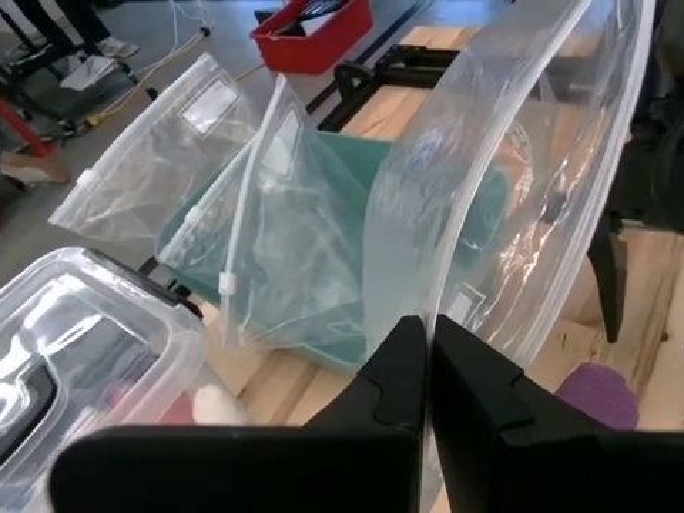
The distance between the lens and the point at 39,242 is 218.0 centimetres.
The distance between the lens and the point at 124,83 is 305.3 centimetres.
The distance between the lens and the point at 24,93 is 290.3 centimetres.
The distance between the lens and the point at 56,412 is 27.9 centimetres.
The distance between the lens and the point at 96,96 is 298.4 centimetres.
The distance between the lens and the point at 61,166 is 257.6 centimetres.
